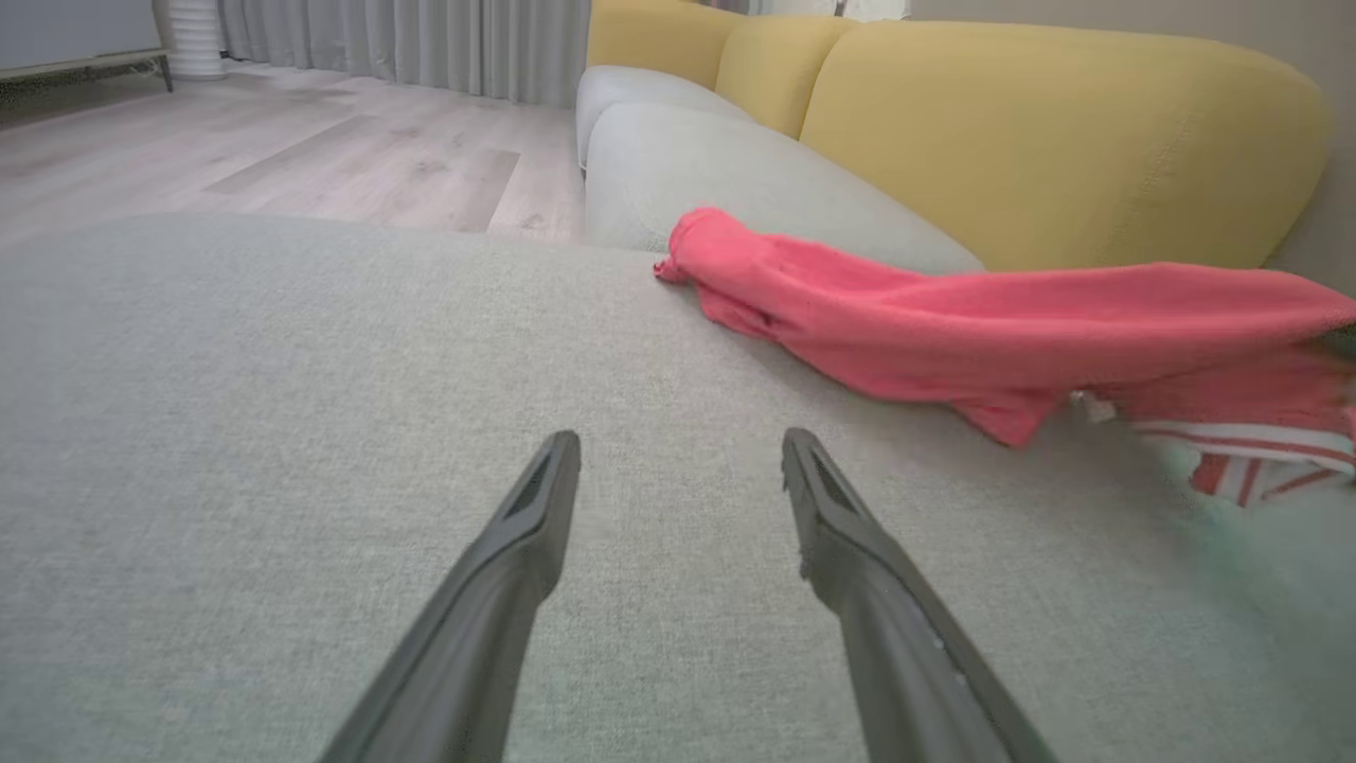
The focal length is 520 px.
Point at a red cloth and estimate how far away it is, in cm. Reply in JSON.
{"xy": [1179, 337], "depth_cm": 21.4}
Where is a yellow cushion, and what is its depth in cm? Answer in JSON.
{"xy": [1085, 146], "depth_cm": 66.0}
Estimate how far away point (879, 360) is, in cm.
26.6
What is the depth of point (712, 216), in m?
0.346
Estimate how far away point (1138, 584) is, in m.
0.219
